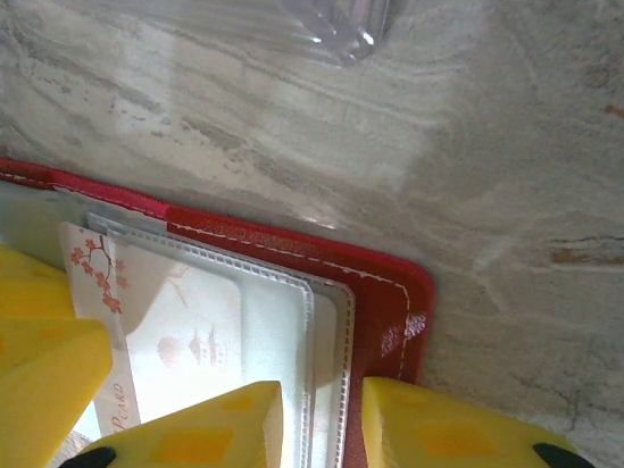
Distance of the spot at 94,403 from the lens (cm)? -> 14.4 centimeters
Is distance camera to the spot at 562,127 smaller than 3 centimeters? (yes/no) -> no
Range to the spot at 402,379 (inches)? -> 3.4 inches
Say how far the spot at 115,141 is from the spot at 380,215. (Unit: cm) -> 6.4 centimeters
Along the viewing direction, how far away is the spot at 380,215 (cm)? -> 7.8 centimeters
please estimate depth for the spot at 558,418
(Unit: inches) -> 3.1 inches
